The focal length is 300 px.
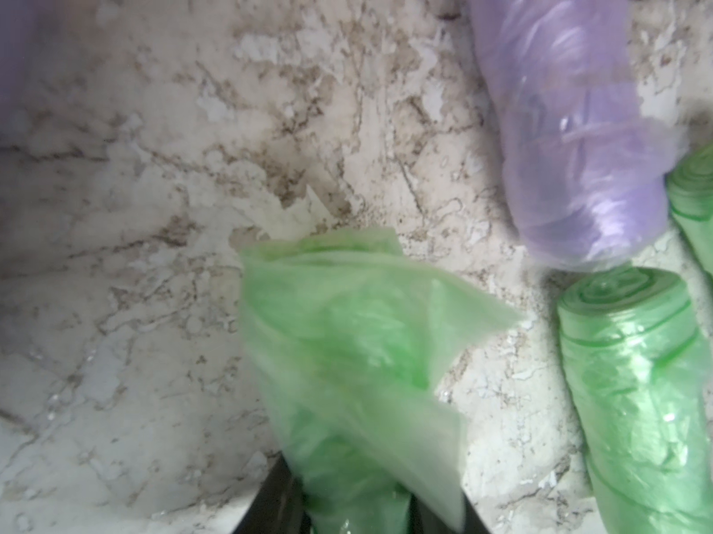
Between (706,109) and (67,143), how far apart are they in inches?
8.73

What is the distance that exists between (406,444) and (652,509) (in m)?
0.105

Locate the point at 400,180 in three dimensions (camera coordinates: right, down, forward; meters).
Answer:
(0.014, -0.025, 0.095)

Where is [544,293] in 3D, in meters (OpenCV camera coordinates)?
(0.072, 0.010, 0.114)

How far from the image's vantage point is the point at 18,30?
69 millimetres

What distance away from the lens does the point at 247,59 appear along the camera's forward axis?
0.266 ft

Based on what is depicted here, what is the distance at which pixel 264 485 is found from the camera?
6.8 centimetres

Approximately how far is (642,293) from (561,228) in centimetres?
4.0

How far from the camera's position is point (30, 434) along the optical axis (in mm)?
79

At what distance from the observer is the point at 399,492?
0.221 feet

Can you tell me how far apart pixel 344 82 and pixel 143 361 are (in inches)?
3.69

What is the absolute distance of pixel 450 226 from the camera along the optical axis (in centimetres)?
10.1

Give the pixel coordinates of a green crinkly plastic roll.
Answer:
(341, 346)

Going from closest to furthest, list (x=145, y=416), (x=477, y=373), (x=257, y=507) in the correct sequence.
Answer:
(x=257, y=507) → (x=145, y=416) → (x=477, y=373)

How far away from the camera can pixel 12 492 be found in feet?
0.262

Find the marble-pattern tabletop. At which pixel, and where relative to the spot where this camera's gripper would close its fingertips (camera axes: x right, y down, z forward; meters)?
(109,232), offset (-0.065, -0.061, -0.016)

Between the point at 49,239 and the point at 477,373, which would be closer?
the point at 49,239

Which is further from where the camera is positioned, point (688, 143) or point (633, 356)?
point (688, 143)

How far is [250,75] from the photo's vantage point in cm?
8.2
